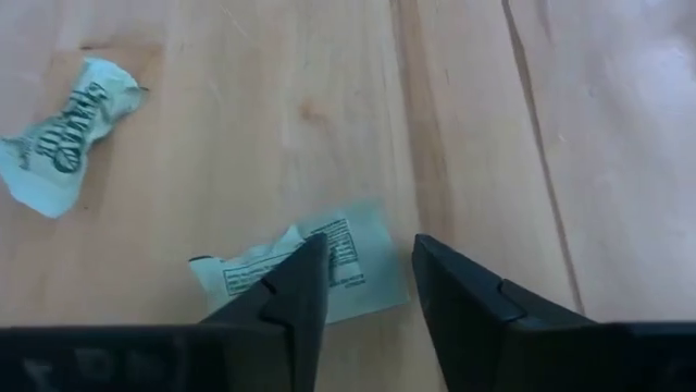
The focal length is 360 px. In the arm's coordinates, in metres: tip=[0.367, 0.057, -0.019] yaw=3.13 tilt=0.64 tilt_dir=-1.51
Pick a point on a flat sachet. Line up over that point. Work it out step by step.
Flat sachet: at (353, 261)
Going straight down, the gripper lands at: (378, 253)
Error right in the image ≈ -0.007 m
Error up in the image ≈ -0.003 m
Image right, in the arm's axes = (cos(yaw), sin(yaw)) = (cos(3.13), sin(3.13)) = (-1.000, 0.012)
Image up, in the arm's axes = (-sin(yaw), cos(yaw)) = (-0.012, -1.000)
Move = error right × image right + error up × image up = -0.007 × (-1.000, 0.012) + (-0.003) × (-0.012, -1.000) = (0.007, 0.003) m
Goal = tip + move = (0.367, 0.057) + (0.007, 0.003) = (0.374, 0.060) m
Length of the move = √(0.007² + 0.003²) = 0.008 m
Lined up to begin with (within 0.02 m)? 0.008 < 0.02, so yes
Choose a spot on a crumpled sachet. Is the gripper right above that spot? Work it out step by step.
Crumpled sachet: at (66, 137)
Going straight down, the gripper lands at: (378, 253)
Error right in the image ≈ -0.097 m
Error up in the image ≈ 0.035 m
Image right, in the arm's axes = (cos(yaw), sin(yaw)) = (cos(3.13), sin(3.13)) = (-1.000, 0.012)
Image up, in the arm's axes = (-sin(yaw), cos(yaw)) = (-0.012, -1.000)
Move = error right × image right + error up × image up = -0.097 × (-1.000, 0.012) + 0.035 × (-0.012, -1.000) = (0.097, -0.036) m
Goal = tip + move = (0.367, 0.057) + (0.097, -0.036) = (0.464, 0.021) m
Length of the move = √(0.097² + (-0.036)²) = 0.103 m
Lined up (within 0.02 m)? 0.103 ≥ 0.02, so no
